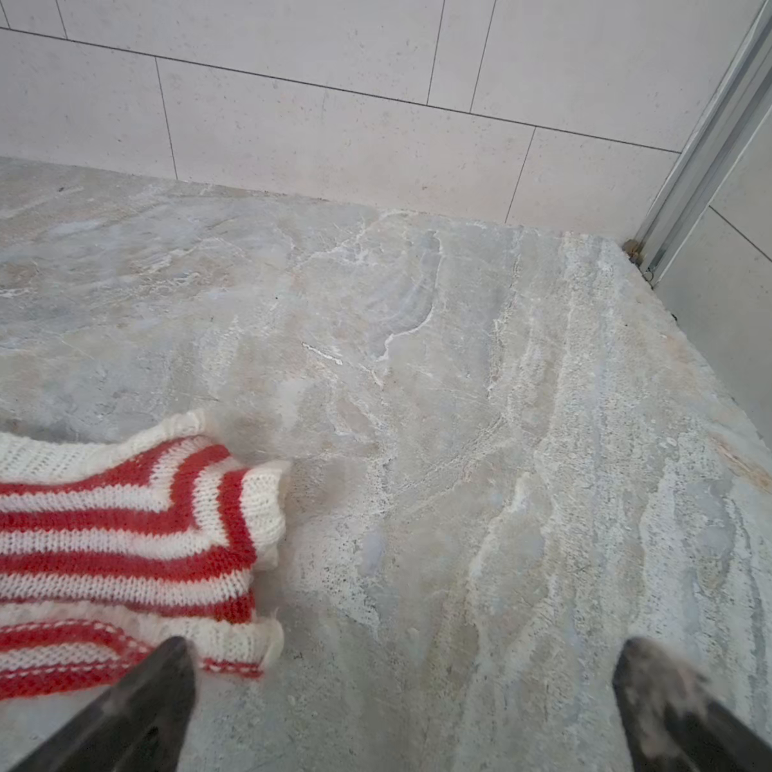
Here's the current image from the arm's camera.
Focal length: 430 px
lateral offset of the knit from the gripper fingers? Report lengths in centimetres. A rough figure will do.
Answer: 14cm to the left
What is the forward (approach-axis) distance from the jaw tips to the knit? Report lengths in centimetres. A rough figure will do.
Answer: 6cm
